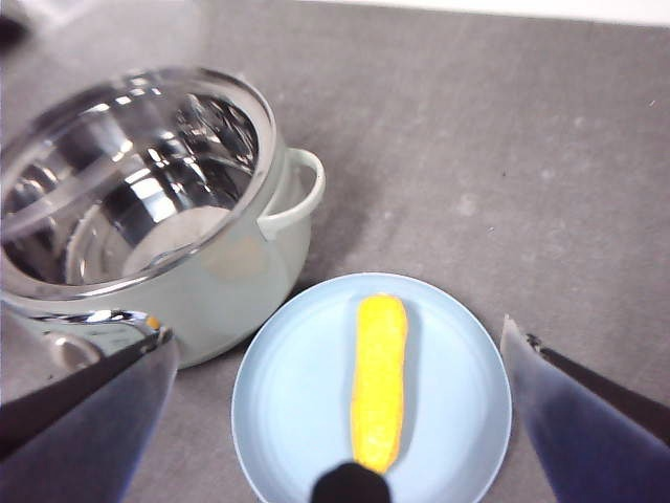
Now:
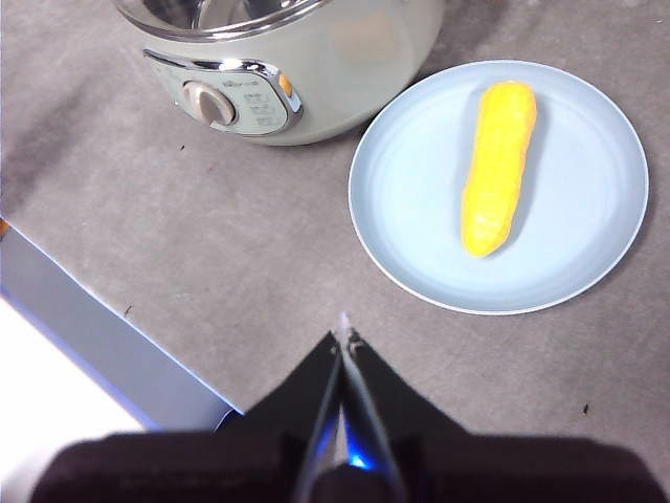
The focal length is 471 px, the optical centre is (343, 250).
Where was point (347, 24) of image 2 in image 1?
[218, 268]
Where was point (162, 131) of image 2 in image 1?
[25, 359]
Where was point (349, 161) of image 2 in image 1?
[233, 379]
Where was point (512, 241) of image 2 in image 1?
[402, 454]
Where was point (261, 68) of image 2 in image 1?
[127, 317]
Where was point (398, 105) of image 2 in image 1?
[278, 320]
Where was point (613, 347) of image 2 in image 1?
out of view
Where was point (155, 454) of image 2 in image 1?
on the gripper
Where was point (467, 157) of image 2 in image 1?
[349, 365]
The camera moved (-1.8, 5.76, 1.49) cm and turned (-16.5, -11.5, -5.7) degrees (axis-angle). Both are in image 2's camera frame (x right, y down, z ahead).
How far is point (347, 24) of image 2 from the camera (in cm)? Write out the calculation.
Match in image 1: (218, 268)
Lens distortion: small
With the camera's turn undone = (218, 268) rotated by (16.5, 11.5, 5.7) degrees = (319, 123)
Disparity in y = 123 - 24 = 99 px
Pixels from centre = 123 - 250 = -127 px
Depth = (focal length * move down - pixels from centre * move ahead) / disparity = (471 * 5.76 - (-127) * 1.49) / 99 = (2712.96 - (-189.23)) / 99 = 2902.19 / 99 = 29.3 cm
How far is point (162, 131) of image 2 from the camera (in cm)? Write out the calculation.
Match in image 1: (25, 359)
Lens distortion: small
With the camera's turn undone = (25, 359) rotated by (16.5, 11.5, 5.7) degrees = (150, 193)
Disparity in y = 193 - 131 = 62 px
Pixels from centre = 193 - 250 = -57 px
Depth = (focal length * move down - pixels from centre * move ahead) / disparity = (471 * 5.76 - (-57) * 1.49) / 62 = (2712.96 - (-84.93)) / 62 = 2797.89 / 62 = 45.1 cm
